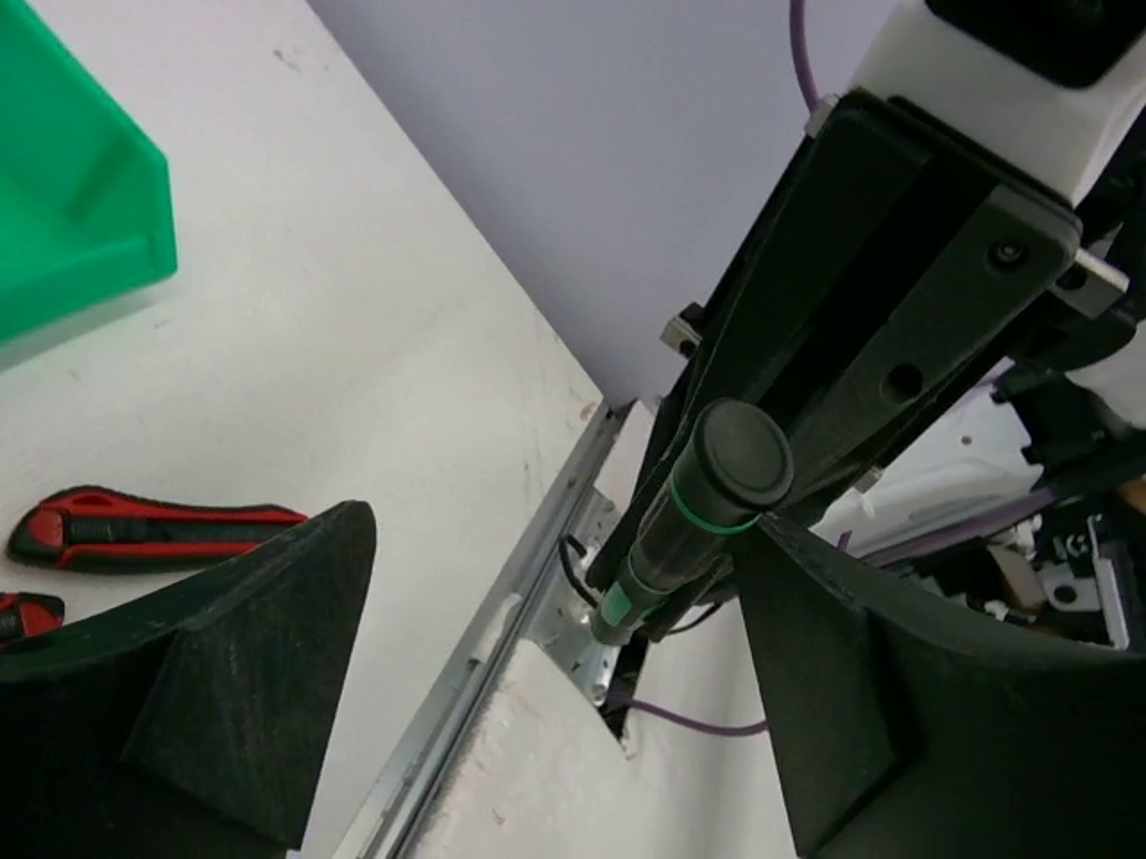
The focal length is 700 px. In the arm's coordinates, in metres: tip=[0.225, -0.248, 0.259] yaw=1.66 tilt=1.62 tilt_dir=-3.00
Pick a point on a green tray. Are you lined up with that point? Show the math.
Green tray: pixel (85, 192)
Going straight down, the gripper lands at: (75, 782)
Offset right in the image ≈ -0.129 m
Offset up in the image ≈ 0.261 m
Image right, in the arm's axes = (cos(yaw), sin(yaw)) = (cos(1.66), sin(1.66)) = (-0.089, 0.996)
Image up, in the arm's axes = (-sin(yaw), cos(yaw)) = (-0.996, -0.089)
Move = offset right × image right + offset up × image up = -0.129 × (-0.089, 0.996) + 0.261 × (-0.996, -0.089) = (-0.248, -0.152) m
Target = tip + move = (0.225, -0.248) + (-0.248, -0.152) = (-0.023, -0.400) m
Distance to move = √((-0.248)² + (-0.152)²) = 0.291 m
Lined up (within 0.02 m)? 0.291 ≥ 0.02, so no
